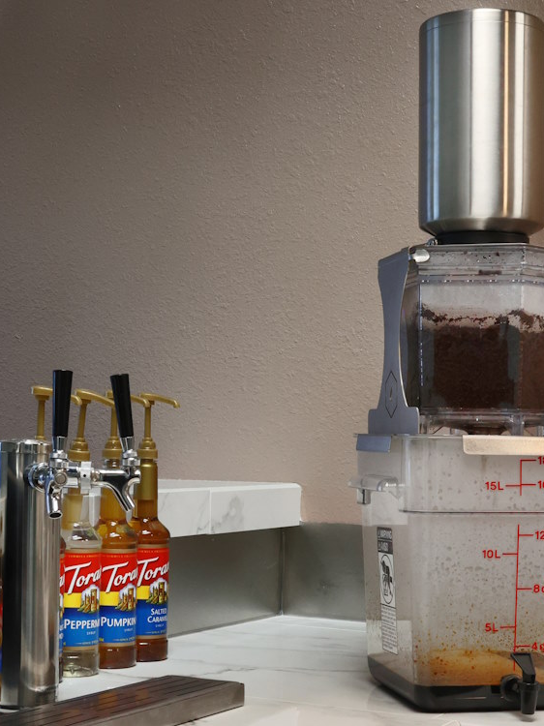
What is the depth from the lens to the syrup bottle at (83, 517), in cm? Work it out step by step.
Edges: (88, 391), (75, 677)
Actual size across the view ≈ 32.6 cm
Size in the image = √((88 - 75)² + (677 - 391)²) = 286 px
Focal length ≈ 1040 px
Distance from the camera = focal length · actual size / size in the image = 1040 · 32.6 / 286 = 118.5 cm
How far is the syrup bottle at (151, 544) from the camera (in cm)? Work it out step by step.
Edges: (157, 394), (151, 662)
Actual size across the view ≈ 34.0 cm
Size in the image = √((157 - 151)² + (662 - 394)²) = 268 px
Distance from the camera = focal length · actual size / size in the image = 1040 · 34.0 / 268 = 131.9 cm
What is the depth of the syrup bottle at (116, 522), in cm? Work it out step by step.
Edges: (113, 407), (116, 669)
Actual size across the view ≈ 31.8 cm
Size in the image = √((116 - 113)² + (669 - 407)²) = 262 px
Distance from the camera = focal length · actual size / size in the image = 1040 · 31.8 / 262 = 126.2 cm
